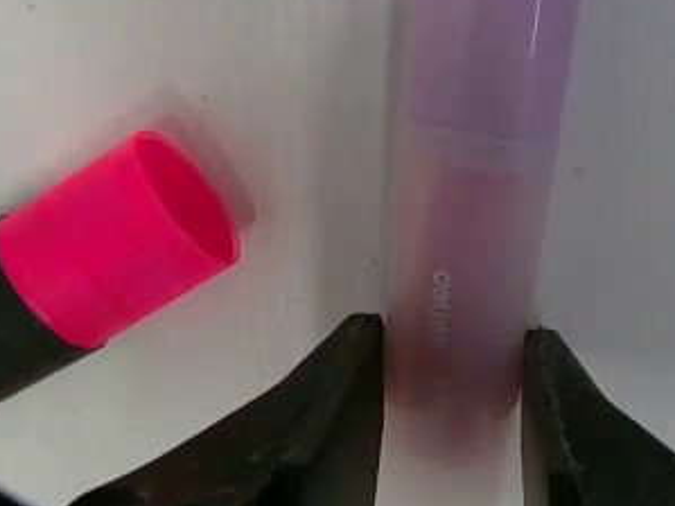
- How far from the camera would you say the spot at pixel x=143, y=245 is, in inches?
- Around 5.8 inches.
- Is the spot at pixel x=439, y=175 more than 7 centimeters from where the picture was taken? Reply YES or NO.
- YES
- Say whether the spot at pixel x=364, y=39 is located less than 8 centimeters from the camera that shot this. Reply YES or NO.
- NO
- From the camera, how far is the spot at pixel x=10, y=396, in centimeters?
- Looks like 17.2 centimeters.
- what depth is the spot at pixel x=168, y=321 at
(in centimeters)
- About 16.8 centimeters.
